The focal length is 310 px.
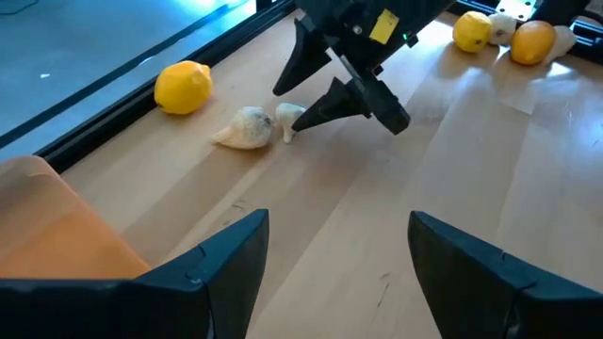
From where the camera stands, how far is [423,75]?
0.420 meters

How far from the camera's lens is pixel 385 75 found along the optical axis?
0.415 m

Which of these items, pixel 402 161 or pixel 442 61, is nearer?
pixel 402 161

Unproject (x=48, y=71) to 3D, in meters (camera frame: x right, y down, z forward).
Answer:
(-1.387, -0.550, 1.640)

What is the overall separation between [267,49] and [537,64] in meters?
0.402

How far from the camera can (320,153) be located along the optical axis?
1.083 feet

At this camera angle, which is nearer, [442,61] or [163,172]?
[163,172]

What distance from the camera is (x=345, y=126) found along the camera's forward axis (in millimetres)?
355

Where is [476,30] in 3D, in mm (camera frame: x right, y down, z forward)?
(246, -203, 432)

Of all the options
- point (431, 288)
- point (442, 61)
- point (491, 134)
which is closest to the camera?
point (431, 288)

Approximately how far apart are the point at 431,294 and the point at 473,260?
0.024m

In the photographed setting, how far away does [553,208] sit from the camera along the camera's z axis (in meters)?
0.309

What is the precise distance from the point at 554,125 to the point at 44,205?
1.831 feet

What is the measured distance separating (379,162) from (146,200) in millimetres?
235

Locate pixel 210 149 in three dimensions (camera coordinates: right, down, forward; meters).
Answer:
(-0.099, -0.025, 0.323)

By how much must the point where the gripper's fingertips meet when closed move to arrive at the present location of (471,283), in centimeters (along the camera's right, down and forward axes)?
(2.9, 0.7, -3.9)

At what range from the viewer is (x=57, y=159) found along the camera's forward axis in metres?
0.285

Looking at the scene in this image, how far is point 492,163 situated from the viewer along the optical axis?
338 millimetres

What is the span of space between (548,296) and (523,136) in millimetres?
389

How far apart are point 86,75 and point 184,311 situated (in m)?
2.039

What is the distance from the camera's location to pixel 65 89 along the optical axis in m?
1.570

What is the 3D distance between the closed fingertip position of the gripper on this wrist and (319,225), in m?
0.174

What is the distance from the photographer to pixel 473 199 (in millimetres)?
309

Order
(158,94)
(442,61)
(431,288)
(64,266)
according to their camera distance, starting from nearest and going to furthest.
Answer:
(431,288)
(64,266)
(158,94)
(442,61)

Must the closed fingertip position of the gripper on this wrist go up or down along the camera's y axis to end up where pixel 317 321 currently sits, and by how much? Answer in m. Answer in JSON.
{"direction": "down", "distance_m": 0.096}

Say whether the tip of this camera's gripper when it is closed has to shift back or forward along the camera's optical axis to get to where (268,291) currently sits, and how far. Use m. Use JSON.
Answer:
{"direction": "forward", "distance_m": 0.136}

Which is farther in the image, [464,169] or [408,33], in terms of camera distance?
[464,169]
